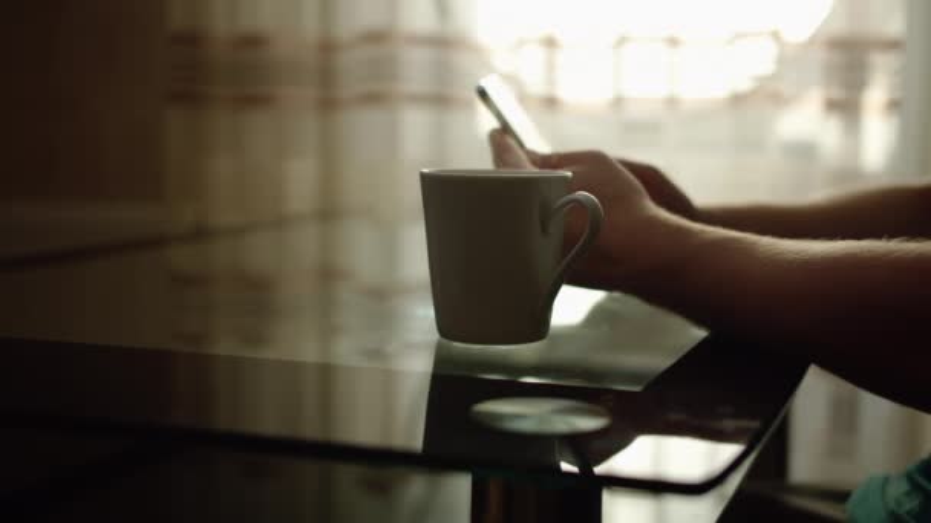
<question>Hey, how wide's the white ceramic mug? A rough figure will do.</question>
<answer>9 cm</answer>
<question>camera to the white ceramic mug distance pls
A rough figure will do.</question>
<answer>91 cm</answer>
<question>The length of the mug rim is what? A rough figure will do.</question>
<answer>9 cm</answer>
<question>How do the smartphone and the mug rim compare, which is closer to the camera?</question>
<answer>The mug rim</answer>
